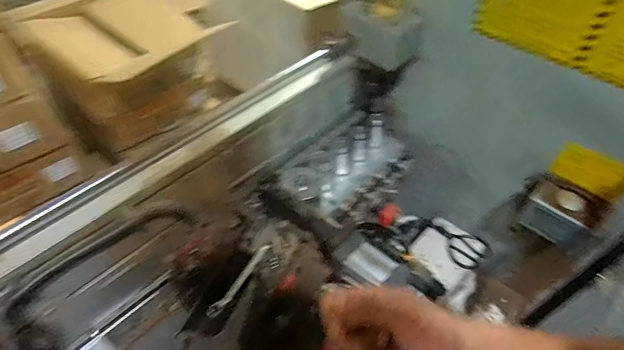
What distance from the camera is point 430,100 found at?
0.97 metres

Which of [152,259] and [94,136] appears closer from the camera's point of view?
[152,259]

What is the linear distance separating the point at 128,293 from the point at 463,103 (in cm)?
81.0

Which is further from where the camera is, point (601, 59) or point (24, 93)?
point (24, 93)

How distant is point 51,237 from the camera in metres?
0.58

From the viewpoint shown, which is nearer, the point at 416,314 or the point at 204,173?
the point at 416,314

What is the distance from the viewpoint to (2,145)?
115.0cm

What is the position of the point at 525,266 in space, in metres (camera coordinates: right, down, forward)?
(0.556, 0.239, 1.000)

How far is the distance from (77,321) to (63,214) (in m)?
0.25

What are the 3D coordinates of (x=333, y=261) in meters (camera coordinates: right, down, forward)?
(0.044, 0.170, 0.774)

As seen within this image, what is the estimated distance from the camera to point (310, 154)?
964mm

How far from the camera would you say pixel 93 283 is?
749 millimetres

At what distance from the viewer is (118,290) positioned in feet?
2.54

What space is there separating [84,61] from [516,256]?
55.62 inches

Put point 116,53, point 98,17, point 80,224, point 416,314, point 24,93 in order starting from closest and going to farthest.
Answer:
point 416,314, point 80,224, point 24,93, point 116,53, point 98,17

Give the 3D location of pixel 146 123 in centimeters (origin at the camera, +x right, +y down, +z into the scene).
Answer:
(-59.6, -18.2, 151.9)

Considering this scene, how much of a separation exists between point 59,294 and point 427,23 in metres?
0.89

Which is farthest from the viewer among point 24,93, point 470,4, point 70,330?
point 24,93

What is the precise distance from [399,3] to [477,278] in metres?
0.75

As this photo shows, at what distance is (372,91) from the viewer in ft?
3.30

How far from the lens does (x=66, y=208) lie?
59.8cm

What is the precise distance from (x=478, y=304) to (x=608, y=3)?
752 mm

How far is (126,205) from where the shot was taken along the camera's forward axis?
644mm
